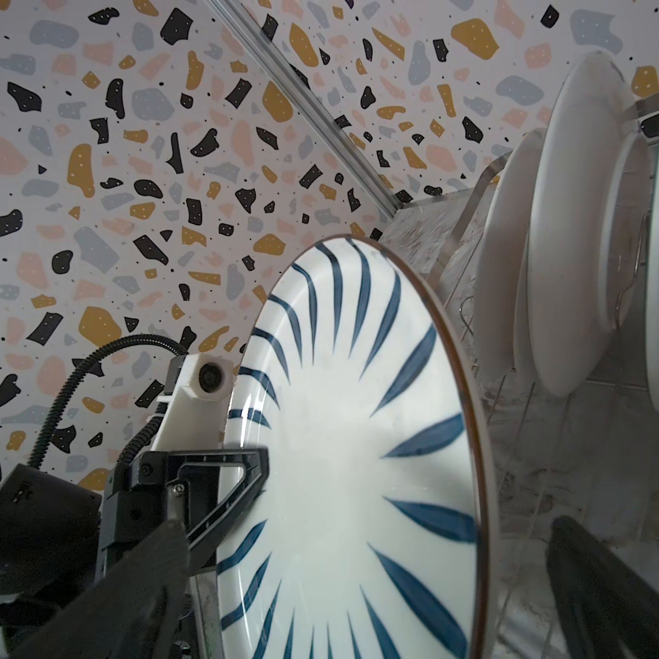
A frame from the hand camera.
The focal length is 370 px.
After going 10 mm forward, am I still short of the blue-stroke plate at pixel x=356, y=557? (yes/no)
Yes.

